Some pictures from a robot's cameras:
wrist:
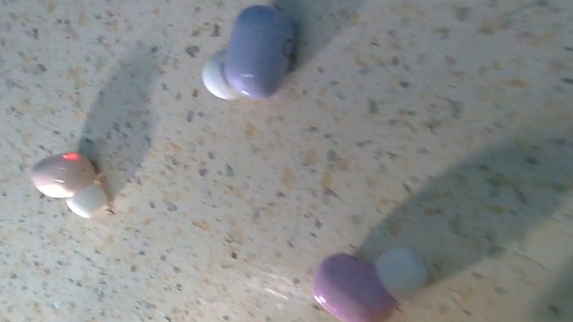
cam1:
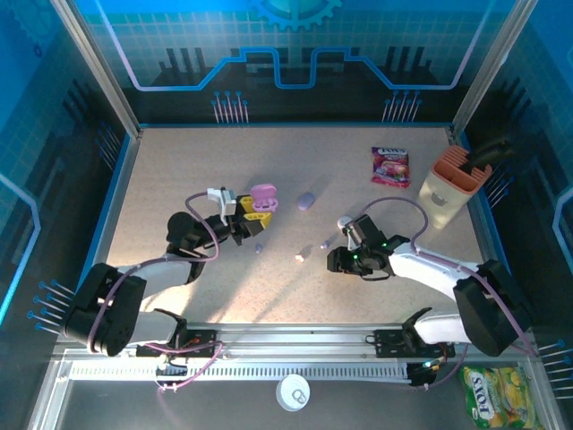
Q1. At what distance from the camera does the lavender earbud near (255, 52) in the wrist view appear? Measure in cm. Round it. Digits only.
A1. 9

